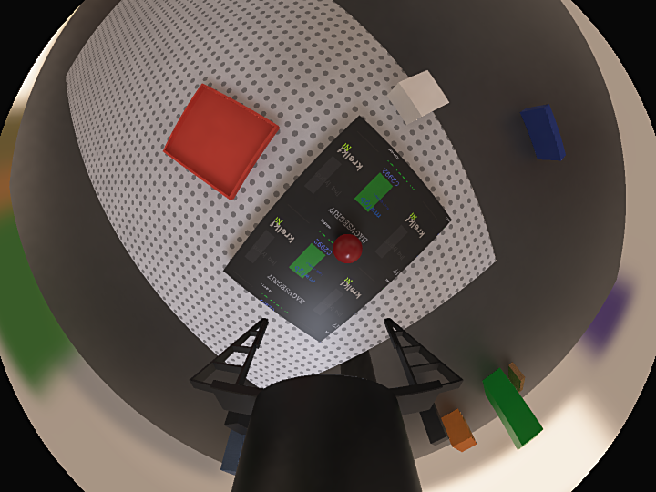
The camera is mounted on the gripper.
**Pick the farther one: the tray at column 220, row 139 or the cube at column 416, row 97.**
the tray

**How much distance separates the camera from the ball at column 347, row 248?**
roughly 215 mm

**What is the distance between the cube at column 416, row 97 and the tray at column 220, row 139, measured point to point?**
roughly 232 mm

**Tell me how far into the scene the book at column 329, row 209 sits, measured from the camera.**
roughly 233 mm

**What is the distance between the camera and the spot at pixel column 361, row 195?**
roughly 229 mm

